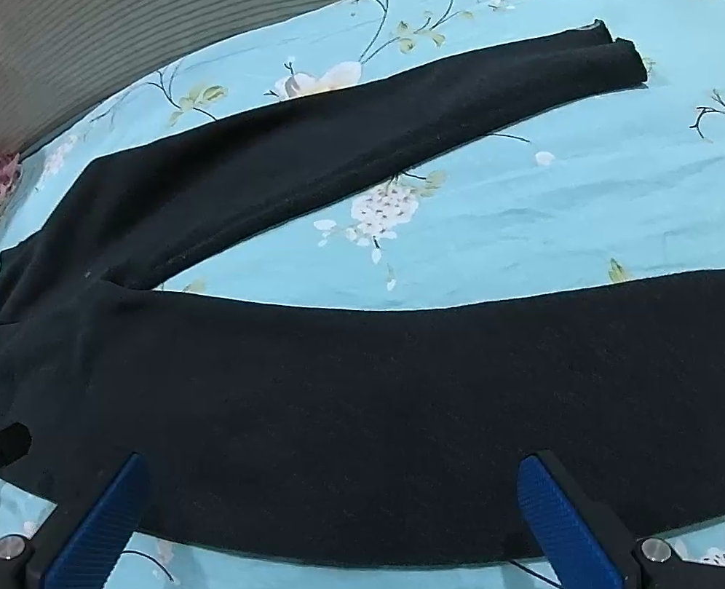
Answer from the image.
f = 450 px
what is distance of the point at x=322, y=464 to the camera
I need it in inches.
7.5
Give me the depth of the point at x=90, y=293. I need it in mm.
292
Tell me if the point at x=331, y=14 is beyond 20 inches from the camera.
No.
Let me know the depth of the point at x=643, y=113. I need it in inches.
9.7
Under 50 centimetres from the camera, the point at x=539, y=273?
Yes.
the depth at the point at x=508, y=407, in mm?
178
